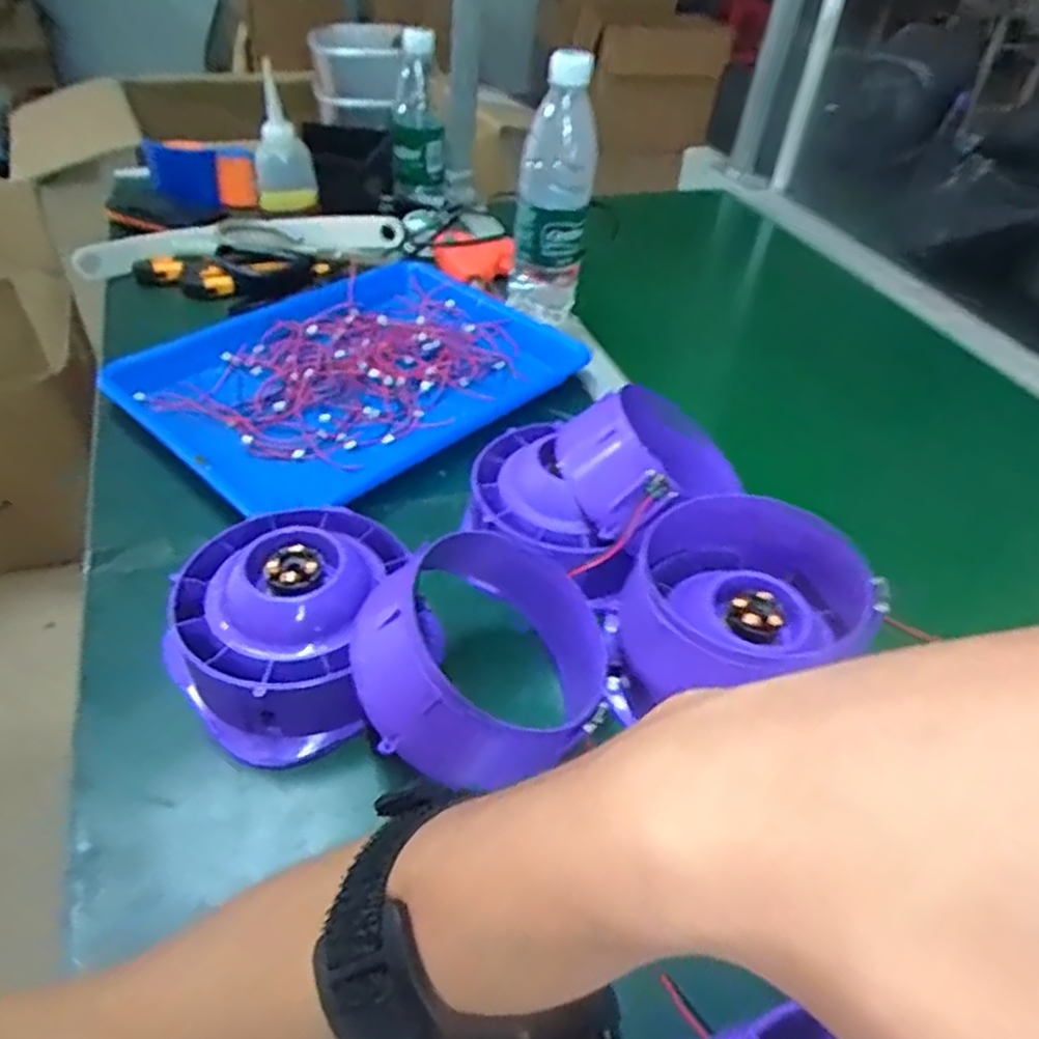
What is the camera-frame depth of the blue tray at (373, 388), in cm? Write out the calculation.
Edges: (100, 388), (589, 351)
Actual span parallel to the image plane: about 41.5 cm
Apparent span = sqrt((589 - 100)^2 + (388 - 351)^2) = 490 px
Focal length: about 750 px
Depth = focal length * actual span / apparent span = 750 * 41.5 / 490 = 63.5 cm
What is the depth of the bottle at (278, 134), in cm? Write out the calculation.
Edges: (266, 56), (283, 215)
Actual span parallel to the image plane: about 16.8 cm
Apparent span = sqrt((283 - 266)^2 + (215 - 56)^2) = 160 px
Depth = focal length * actual span / apparent span = 750 * 16.8 / 160 = 78.8 cm
